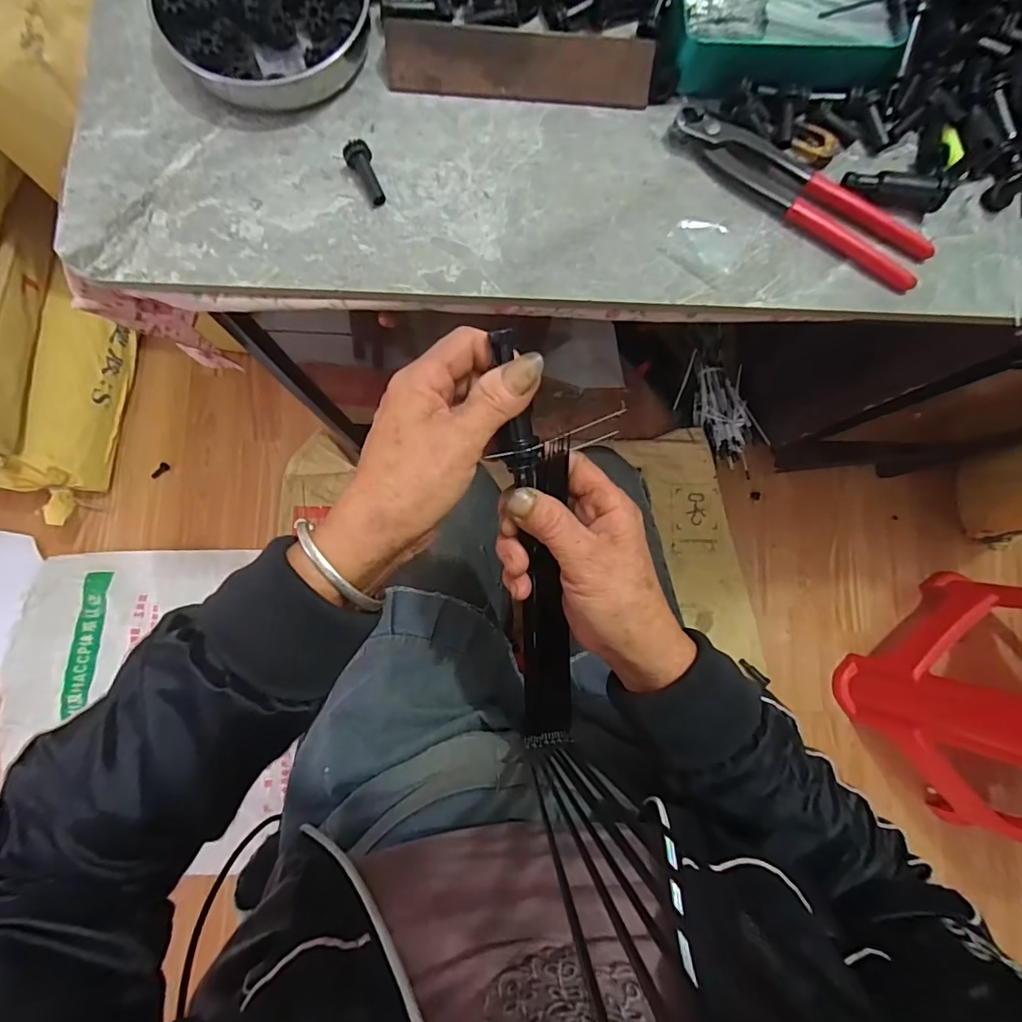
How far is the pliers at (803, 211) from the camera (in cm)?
34.3
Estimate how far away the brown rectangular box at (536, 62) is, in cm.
34.1
